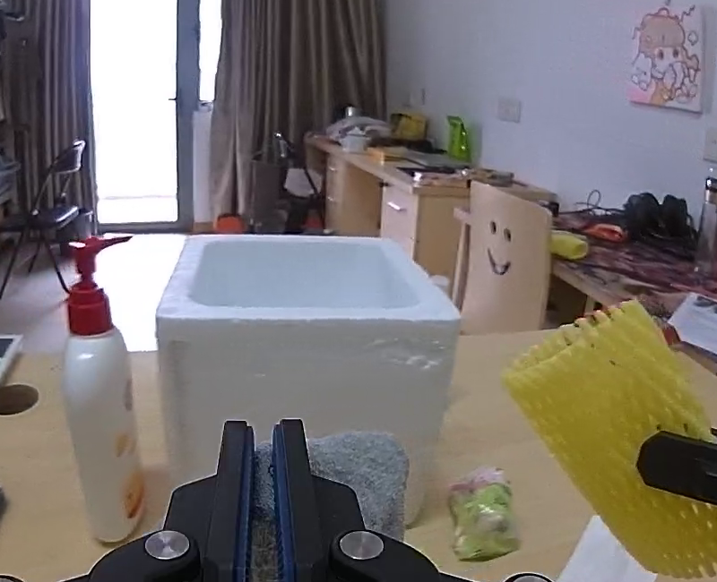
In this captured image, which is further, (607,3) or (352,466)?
(607,3)

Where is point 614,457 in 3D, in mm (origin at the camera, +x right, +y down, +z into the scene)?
(92, 57, 174)

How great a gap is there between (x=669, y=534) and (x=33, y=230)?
10.215 ft

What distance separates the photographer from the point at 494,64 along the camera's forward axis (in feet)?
7.408

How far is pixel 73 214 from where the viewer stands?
2597mm

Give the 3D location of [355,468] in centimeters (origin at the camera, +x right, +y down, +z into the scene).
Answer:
(0.0, 4.5, 13.7)

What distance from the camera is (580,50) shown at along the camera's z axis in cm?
168.5

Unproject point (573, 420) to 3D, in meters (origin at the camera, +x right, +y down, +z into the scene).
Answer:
(0.076, 0.044, 0.178)

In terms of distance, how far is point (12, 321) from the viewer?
2.160 m

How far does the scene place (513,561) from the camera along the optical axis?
0.339 meters

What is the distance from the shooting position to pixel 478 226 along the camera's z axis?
132.9 centimetres

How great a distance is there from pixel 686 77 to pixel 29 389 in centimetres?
162.5

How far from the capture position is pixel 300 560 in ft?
0.249

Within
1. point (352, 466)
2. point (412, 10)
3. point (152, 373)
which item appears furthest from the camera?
point (412, 10)

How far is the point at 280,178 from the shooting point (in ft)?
10.632

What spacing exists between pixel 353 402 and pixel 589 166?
169.3cm

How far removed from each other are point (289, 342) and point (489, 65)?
7.707ft

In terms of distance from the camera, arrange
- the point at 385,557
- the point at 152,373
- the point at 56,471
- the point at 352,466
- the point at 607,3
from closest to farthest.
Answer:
the point at 385,557, the point at 352,466, the point at 56,471, the point at 152,373, the point at 607,3

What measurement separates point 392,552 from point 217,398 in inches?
9.34

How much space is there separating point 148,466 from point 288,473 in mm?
348

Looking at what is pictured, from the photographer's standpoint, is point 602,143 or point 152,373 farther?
point 602,143

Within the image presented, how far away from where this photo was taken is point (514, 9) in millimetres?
2032

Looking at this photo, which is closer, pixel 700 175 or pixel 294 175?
pixel 700 175
